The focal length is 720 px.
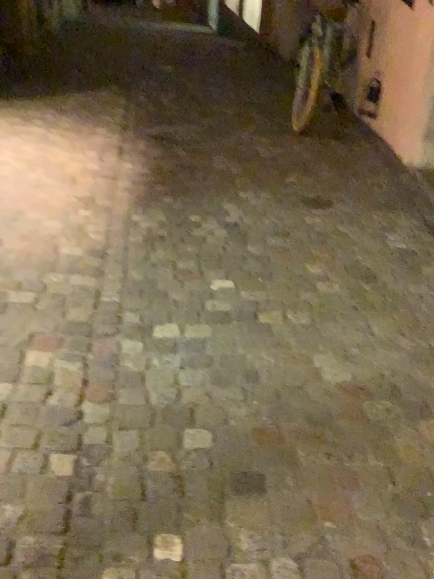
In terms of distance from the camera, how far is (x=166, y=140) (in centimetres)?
472

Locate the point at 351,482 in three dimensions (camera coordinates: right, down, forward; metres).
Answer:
(0.35, 0.50, 1.86)

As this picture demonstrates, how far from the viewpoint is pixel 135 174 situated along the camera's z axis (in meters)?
4.23

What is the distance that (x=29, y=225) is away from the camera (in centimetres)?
351

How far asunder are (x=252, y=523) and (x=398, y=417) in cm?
64

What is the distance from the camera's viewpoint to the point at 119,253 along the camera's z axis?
327 centimetres

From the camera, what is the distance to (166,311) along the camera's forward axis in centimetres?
276

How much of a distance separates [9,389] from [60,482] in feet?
1.52

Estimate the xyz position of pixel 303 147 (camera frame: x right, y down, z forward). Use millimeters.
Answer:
(575, -945, 4776)

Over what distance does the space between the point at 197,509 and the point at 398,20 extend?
3.85m

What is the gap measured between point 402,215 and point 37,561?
2900 millimetres

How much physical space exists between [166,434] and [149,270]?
120cm

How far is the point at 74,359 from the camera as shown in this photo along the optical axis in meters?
2.40

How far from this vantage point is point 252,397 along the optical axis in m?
2.22

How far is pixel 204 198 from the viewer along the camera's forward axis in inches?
157

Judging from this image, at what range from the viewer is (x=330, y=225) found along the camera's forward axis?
3713 mm

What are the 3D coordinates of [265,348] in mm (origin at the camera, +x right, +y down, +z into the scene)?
(171, 208, 2510)
